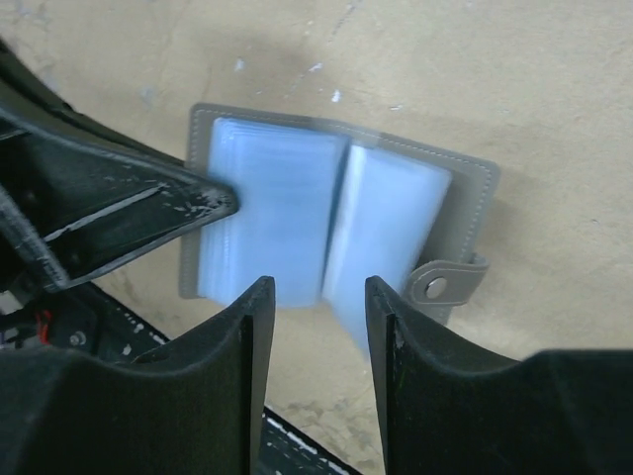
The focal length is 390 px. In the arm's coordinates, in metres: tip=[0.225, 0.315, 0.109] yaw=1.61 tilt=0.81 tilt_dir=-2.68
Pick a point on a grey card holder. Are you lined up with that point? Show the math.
Grey card holder: at (449, 272)
Where the gripper would land, going straight down: (353, 263)
Error right in the image ≈ 0.045 m
Error up in the image ≈ 0.003 m
Image right, in the arm's axes = (cos(yaw), sin(yaw)) = (cos(1.61), sin(1.61)) = (-0.039, 0.999)
Image up, in the arm's axes = (-sin(yaw), cos(yaw)) = (-0.999, -0.039)
Move = error right · image right + error up · image up = 0.045 · (-0.039, 0.999) + 0.003 · (-0.999, -0.039) = (-0.005, 0.045) m
Target = tip + move = (0.225, 0.315) + (-0.005, 0.045) = (0.220, 0.360) m
Distance to move = √((-0.005)² + 0.045²) = 0.045 m
Lined up (within 0.02 m)? 0.045 ≥ 0.02, so no
